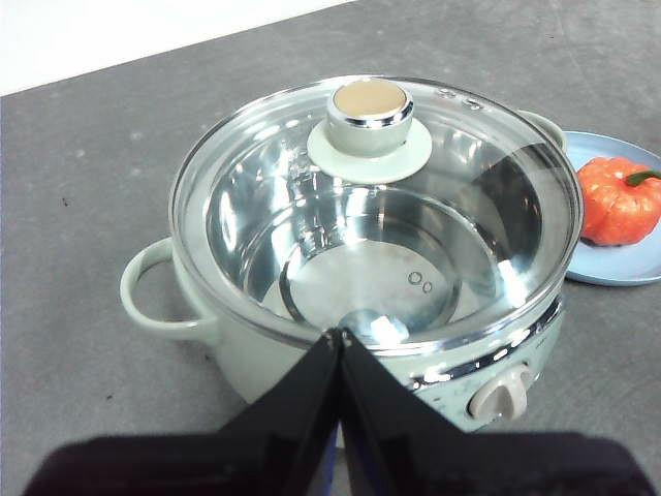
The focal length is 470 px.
the knob seen at (x=501, y=397) width, estimated (millimetres):
37
camera-to-knob seen at (x=501, y=397) distance (millimetres):
241
the lid distance from viewpoint (millimetres):
384
